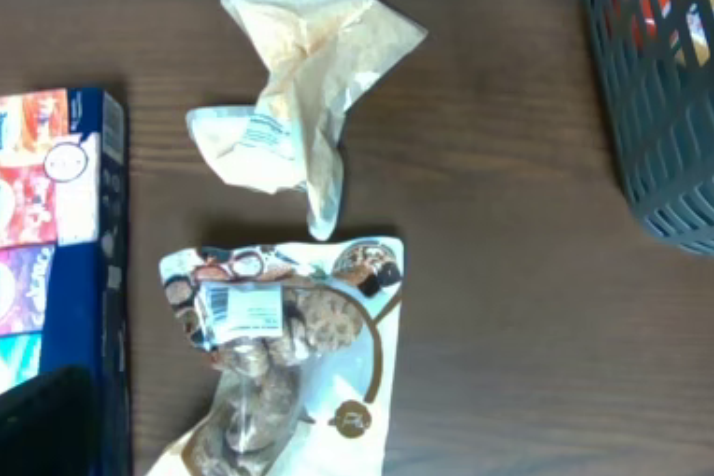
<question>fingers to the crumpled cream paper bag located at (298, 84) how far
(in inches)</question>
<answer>12.8 inches</answer>
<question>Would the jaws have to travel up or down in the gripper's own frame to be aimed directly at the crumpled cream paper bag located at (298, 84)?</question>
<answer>down</answer>
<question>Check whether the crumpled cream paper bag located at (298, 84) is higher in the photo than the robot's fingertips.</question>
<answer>yes</answer>
